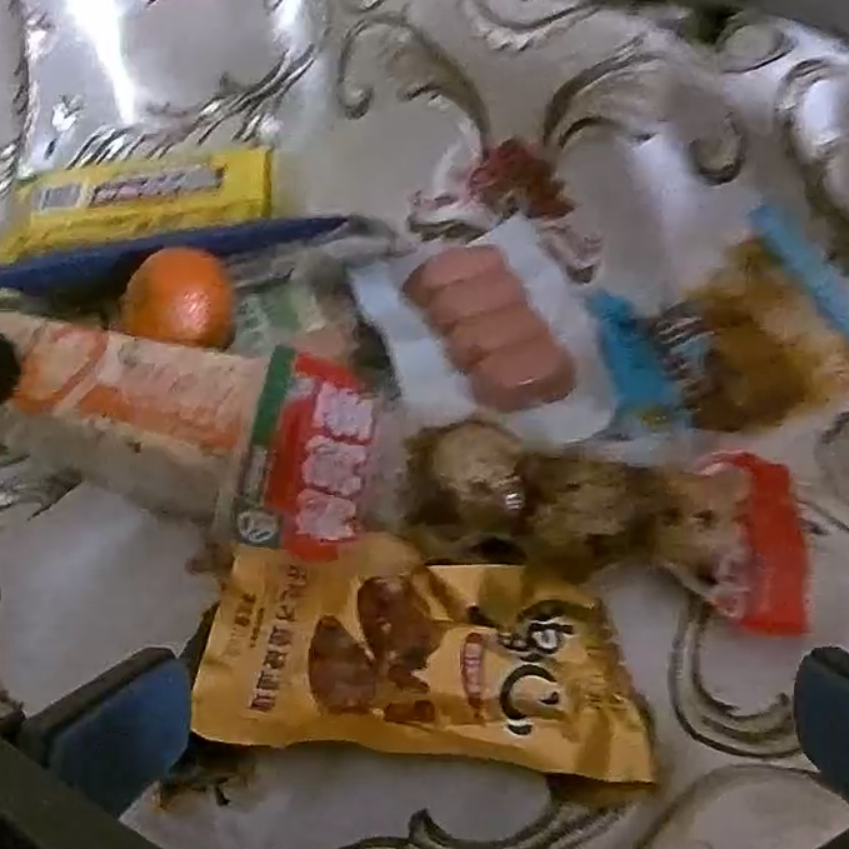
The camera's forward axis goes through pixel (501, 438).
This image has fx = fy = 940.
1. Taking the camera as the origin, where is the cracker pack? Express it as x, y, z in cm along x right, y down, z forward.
(-9.4, -0.6, 23.2)
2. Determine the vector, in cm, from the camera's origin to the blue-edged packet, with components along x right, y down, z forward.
(7.7, -3.0, 27.6)
